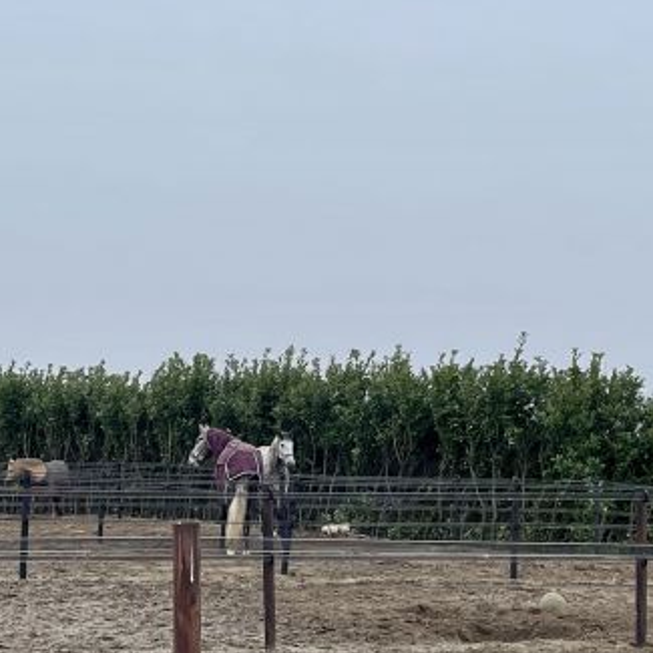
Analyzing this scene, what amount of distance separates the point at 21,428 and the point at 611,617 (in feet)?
63.9

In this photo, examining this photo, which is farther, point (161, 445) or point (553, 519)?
point (161, 445)

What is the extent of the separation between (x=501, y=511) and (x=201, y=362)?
362 inches

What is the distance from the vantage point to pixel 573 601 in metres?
12.2

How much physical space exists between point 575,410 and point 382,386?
3646 millimetres

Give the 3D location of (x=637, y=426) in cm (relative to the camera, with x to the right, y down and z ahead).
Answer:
(381, 124, 1885)

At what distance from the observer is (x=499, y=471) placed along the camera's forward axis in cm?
1975

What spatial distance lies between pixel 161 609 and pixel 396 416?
10.3m

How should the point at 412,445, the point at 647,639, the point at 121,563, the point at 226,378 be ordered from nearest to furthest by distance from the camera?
1. the point at 647,639
2. the point at 121,563
3. the point at 412,445
4. the point at 226,378

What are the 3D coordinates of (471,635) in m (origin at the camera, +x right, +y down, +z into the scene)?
(0.93, 2.00, 9.82)

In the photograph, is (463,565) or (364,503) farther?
(364,503)

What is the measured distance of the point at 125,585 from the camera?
1276 centimetres

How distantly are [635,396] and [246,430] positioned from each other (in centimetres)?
737

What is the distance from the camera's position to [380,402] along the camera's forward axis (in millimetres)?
21506

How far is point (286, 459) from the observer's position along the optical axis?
52.1ft

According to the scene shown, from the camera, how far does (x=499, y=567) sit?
596 inches

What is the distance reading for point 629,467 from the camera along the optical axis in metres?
18.7

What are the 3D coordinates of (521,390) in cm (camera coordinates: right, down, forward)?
(248, 82, 1955)

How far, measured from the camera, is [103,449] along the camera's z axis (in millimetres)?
27449

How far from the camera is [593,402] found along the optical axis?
18.8 m

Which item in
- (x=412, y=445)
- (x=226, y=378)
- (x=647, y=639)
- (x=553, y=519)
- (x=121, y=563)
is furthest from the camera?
(x=226, y=378)

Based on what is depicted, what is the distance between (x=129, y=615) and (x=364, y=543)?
5.65ft
